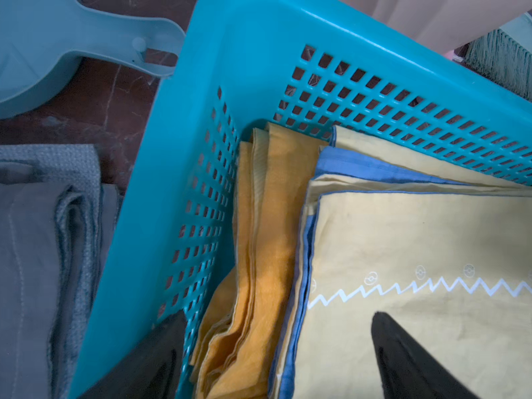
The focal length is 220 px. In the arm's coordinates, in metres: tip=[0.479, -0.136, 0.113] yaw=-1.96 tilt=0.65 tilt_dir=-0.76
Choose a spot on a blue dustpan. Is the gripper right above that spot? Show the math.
Blue dustpan: pixel (24, 40)
Going straight down, the gripper lands at: (259, 297)
Gap right in the picture ≈ -0.158 m
Gap up in the picture ≈ 0.160 m
Picture right, in the arm's axes = (cos(yaw), sin(yaw)) = (cos(-1.96), sin(-1.96)) = (-0.379, -0.925)
Picture up, in the arm's axes = (-sin(yaw), cos(yaw)) = (0.925, -0.379)
Move = gap right × picture right + gap up × picture up = -0.158 × (-0.379, -0.925) + 0.160 × (0.925, -0.379) = (0.208, 0.086) m
Goal = tip + move = (0.479, -0.136) + (0.208, 0.086) = (0.687, -0.050) m
Length of the move = √(0.208² + 0.086²) = 0.225 m
Lined up (within 0.02 m)? 0.225 ≥ 0.02, so no
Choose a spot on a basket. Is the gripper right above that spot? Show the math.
Basket: pixel (301, 64)
Going straight down, the gripper lands at: (259, 297)
Gap right in the picture ≈ 0.018 m
Gap up in the picture ≈ 0.124 m
Picture right, in the arm's axes = (cos(yaw), sin(yaw)) = (cos(-1.96), sin(-1.96)) = (-0.379, -0.925)
Picture up, in the arm's axes = (-sin(yaw), cos(yaw)) = (0.925, -0.379)
Move = gap right × picture right + gap up × picture up = 0.018 × (-0.379, -0.925) + 0.124 × (0.925, -0.379) = (0.108, -0.064) m
Goal = tip + move = (0.479, -0.136) + (0.108, -0.064) = (0.587, -0.200) m
Length of the move = √(0.108² + (-0.064)²) = 0.126 m
Lined up (within 0.02 m)? 0.126 ≥ 0.02, so no
